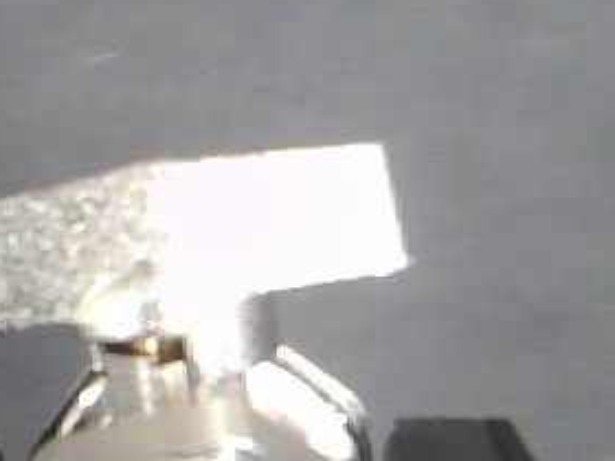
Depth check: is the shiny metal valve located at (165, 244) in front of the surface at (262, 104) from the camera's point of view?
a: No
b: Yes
b
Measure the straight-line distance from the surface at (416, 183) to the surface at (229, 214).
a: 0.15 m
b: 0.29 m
b
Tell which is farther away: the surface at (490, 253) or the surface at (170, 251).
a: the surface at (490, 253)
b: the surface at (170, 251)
a
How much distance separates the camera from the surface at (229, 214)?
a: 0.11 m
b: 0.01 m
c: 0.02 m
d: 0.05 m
a
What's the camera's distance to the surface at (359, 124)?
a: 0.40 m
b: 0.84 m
a
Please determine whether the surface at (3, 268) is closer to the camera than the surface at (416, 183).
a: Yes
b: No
a
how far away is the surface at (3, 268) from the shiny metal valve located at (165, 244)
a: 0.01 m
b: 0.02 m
b
